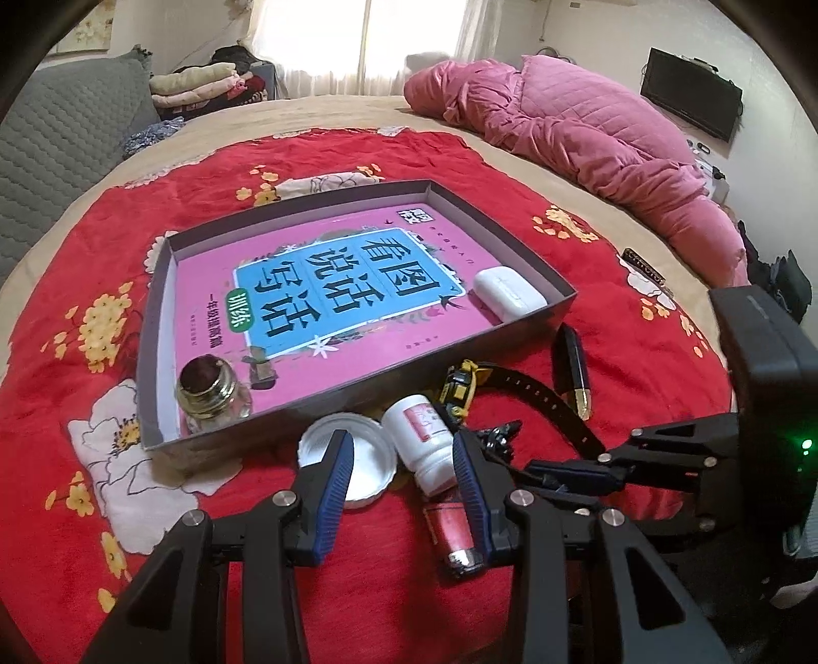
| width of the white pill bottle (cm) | 2.5 |
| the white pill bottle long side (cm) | 4.8 |
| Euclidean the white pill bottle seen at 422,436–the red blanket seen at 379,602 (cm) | 8.4 |
